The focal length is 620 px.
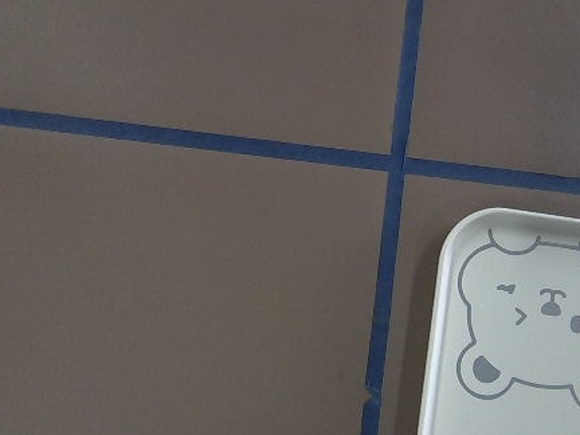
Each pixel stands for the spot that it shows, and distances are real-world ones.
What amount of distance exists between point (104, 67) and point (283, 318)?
179 millimetres

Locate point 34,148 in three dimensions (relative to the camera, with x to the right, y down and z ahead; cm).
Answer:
(-14.6, -3.9, 37.3)

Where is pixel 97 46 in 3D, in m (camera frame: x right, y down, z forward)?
(-0.111, -0.099, 0.379)

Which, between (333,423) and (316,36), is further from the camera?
(316,36)

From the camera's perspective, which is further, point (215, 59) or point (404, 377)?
point (215, 59)

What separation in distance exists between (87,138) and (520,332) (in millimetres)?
275

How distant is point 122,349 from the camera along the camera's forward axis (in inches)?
14.16

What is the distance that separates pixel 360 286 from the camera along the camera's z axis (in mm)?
360

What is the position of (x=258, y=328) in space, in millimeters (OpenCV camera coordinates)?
(-18, 64, 359)

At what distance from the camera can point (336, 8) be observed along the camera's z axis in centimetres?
37.9

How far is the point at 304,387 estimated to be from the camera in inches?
13.97

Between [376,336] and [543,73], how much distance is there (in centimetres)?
18.7

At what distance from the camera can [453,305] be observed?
356mm

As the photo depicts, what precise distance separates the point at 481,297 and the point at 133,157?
8.57 inches

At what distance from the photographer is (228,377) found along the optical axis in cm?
35.7

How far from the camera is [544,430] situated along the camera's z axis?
34.6 cm

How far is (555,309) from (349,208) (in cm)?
13.5

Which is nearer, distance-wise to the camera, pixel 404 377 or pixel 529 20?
pixel 404 377

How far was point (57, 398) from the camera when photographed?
0.357 metres

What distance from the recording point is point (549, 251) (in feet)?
1.177

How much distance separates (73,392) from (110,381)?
0.022 metres
